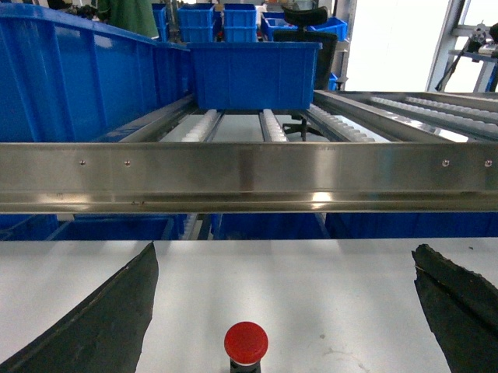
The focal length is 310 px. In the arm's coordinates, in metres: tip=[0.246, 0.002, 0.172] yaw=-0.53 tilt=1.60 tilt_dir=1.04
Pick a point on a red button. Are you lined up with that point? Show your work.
Red button: at (247, 342)
Going straight down, the gripper lands: below the picture
Gap right in the picture ≈ -0.017 m
Gap up in the picture ≈ 0.097 m
Picture right, in the arm's axes = (cos(yaw), sin(yaw)) = (cos(-0.53), sin(-0.53)) = (0.863, -0.506)
Picture up, in the arm's axes = (-sin(yaw), cos(yaw)) = (0.506, 0.863)
Move = gap right · picture right + gap up · picture up = -0.017 · (0.863, -0.506) + 0.097 · (0.506, 0.863) = (0.034, 0.092) m
New position = tip + move = (0.246, 0.002) + (0.034, 0.092) = (0.280, 0.094) m
Distance to move = √(0.034² + 0.092²) = 0.098 m
Lined up (within 0.02 m)? 0.098 ≥ 0.02, so no
